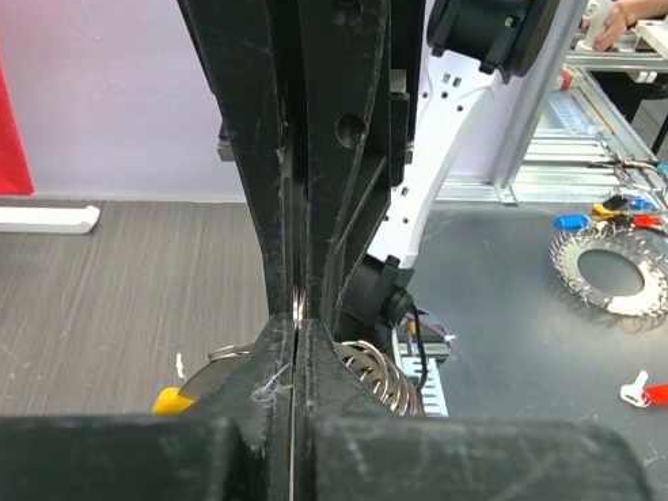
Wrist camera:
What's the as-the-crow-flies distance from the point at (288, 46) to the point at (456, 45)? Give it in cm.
35.9 cm
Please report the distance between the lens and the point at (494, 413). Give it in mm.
I'd estimate 570 mm.
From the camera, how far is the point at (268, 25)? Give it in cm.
13.9 cm from the camera.
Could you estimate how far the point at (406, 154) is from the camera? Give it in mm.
203 mm or so.
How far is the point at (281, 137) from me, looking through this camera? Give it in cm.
Its depth is about 16.0 cm.
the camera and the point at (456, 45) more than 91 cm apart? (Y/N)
N
